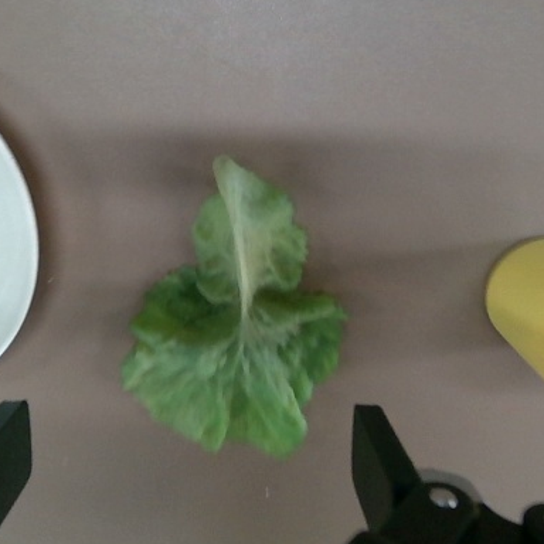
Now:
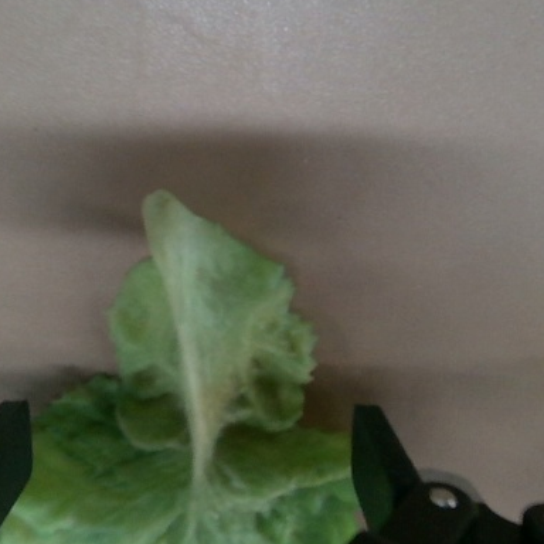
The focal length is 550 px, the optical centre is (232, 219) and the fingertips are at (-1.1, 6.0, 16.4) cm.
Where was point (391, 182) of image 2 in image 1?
[350, 150]
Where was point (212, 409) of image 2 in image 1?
[251, 274]
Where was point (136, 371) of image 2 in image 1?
[207, 260]
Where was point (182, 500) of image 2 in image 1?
[235, 330]
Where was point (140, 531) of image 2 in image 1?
[213, 347]
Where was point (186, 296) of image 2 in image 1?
[237, 209]
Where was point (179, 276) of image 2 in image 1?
[233, 199]
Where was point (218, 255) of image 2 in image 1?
[252, 188]
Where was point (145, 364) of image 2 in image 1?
[212, 254]
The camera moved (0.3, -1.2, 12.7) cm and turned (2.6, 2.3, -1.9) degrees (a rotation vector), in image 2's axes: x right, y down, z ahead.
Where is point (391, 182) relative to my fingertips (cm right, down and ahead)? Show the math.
Match in image 1: (350, 150)
Lens distortion: small
With the camera's turn undone = (350, 150) rotated by (-2.6, -2.3, 1.9) degrees = (328, 179)
Shift in x = 328 − 391 = -63 px
Pixels from centre = 328 − 232 = 96 px
Depth = (focal length × move right − pixels from centre × move ahead) / shift = (550 × 0.3 − 96 × 12.7) / (-63) = (165 − 1219.2) / (-63) = -1054.2 / (-63) = 16.7 cm
Right of the camera = (x − centre x) × depth / focal length = (391 − 232) × 16.7 / 550 = 4.8 cm
Down from the camera = (y − centre y) × depth / focal length = (182 − 219) × 16.7 / 550 = -1.1 cm
From the fingertips = (right, down, depth) − fingertips = (4.8, -1.1, 16.7) − (-1.1, 6.0, 16.4) = (5.9, -7.1, 0.3) cm
Would closing now pinch that exact spot? no
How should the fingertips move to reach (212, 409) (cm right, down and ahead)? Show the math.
Match in image 1: (251, 274)
Lens distortion: small
With the camera's turn undone = (251, 274) rotated by (-2.6, -2.3, 1.9) degrees = (227, 300)
Shift in y = 300 − 409 = -109 px
Pixels from centre = 300 − 219 = 81 px
Depth = (focal length × move down − pixels from centre × move ahead) / shift = (550 × (-1.2) − 81 × 12.7) / (-109) = (-660 − 1028.7) / (-109) = -1688.7 / (-109) = 15.5 cm
Right of the camera = (x − centre x) × depth / focal length = (212 − 232) × 15.5 / 550 = -0.6 cm
Down from the camera = (y − centre y) × depth / focal length = (409 − 219) × 15.5 / 550 = 5.4 cm
From the fingertips = (right, down, depth) − fingertips = (-0.6, 5.4, 15.5) − (-1.1, 6.0, 16.4) = (0.5, -0.6, -0.9) cm
Would closing now pinch that exact spot? yes
